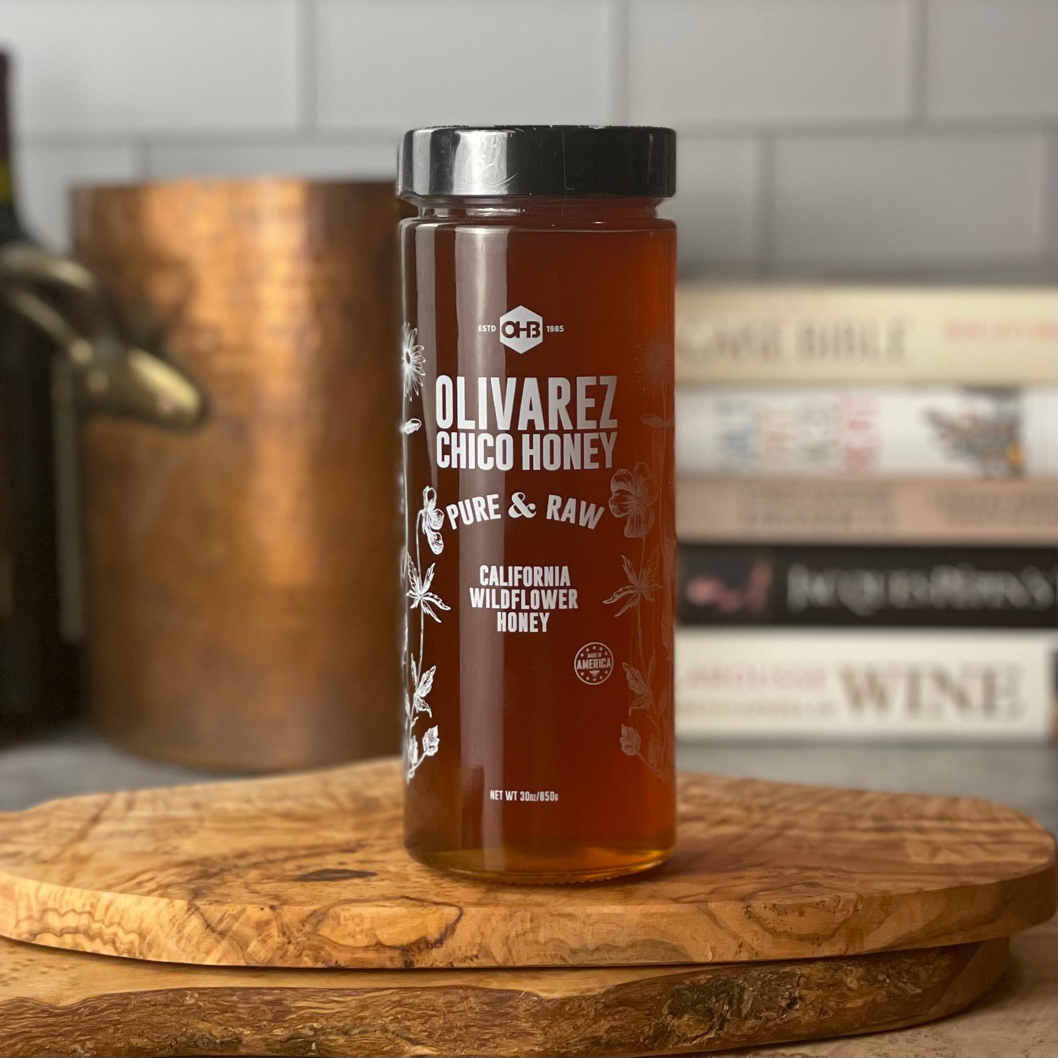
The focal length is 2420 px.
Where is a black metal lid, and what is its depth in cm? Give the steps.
Pixel: (539, 161)
Opposite edges: (397, 165), (674, 161)
Size in the image = √((674 − 397)² + (165 − 161)²) = 277 px
True size ≈ 6.9 cm
Depth = focal length × true size / size in the image = 2420 × 6.9 / 277 = 60.3 cm
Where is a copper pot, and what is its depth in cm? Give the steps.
Pixel: (252, 480)
Opposite edges: (248, 768), (252, 180)
Size in the image = √((252 − 248)² + (768 − 180)²) = 588 px
True size ≈ 21.7 cm
Depth = focal length × true size / size in the image = 2420 × 21.7 / 588 = 89.3 cm
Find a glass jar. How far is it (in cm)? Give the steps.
Pixel: (541, 501)
Opposite edges: (536, 126), (541, 877)
Size in the image = √((541 − 536)² + (877 − 126)²) = 751 px
True size ≈ 19.4 cm
Depth = focal length × true size / size in the image = 2420 × 19.4 / 751 = 62.5 cm
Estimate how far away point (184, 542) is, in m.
0.899
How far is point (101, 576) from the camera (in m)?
0.936
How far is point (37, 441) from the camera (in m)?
0.971
